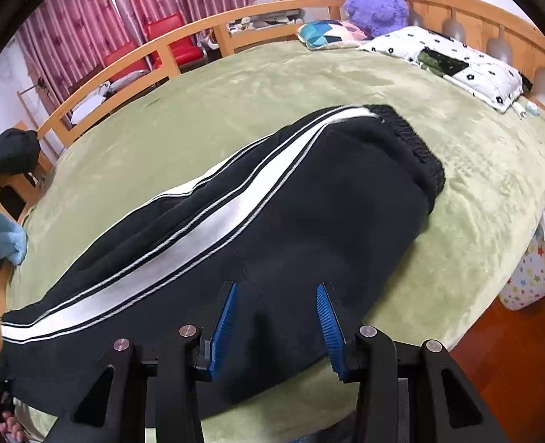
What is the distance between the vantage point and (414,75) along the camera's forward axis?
484 millimetres

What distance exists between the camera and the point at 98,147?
632 mm

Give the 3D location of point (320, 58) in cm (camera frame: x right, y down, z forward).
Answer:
(16.6, -57.9, 64.6)

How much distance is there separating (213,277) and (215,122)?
391 mm

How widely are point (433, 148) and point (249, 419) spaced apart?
0.423 m

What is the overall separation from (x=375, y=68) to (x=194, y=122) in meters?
0.560

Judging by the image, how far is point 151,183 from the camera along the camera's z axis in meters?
0.379

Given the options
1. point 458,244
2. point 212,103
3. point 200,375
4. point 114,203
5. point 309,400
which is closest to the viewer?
point 200,375

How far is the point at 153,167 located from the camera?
41.2 centimetres

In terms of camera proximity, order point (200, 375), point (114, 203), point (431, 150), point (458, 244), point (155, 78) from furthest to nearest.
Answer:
1. point (155, 78)
2. point (114, 203)
3. point (431, 150)
4. point (458, 244)
5. point (200, 375)

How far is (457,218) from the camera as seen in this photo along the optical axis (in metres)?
0.207

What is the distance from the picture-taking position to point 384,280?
0.167 metres

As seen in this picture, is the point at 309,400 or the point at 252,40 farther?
the point at 252,40

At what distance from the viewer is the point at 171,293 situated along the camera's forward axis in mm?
194

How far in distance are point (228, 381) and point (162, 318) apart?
8.5 centimetres

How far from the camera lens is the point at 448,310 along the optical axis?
157 mm

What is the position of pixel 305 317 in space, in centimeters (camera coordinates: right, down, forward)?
(2.4, 7.1, 15.7)

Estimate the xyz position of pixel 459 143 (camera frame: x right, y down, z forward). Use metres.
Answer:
(0.321, -0.139, 0.279)

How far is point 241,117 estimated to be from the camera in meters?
0.447

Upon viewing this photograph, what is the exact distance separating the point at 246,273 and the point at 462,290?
0.702 feet

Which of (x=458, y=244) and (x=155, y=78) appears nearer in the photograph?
(x=458, y=244)

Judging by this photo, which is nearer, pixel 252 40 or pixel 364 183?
pixel 364 183

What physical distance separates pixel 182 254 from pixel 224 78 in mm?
715
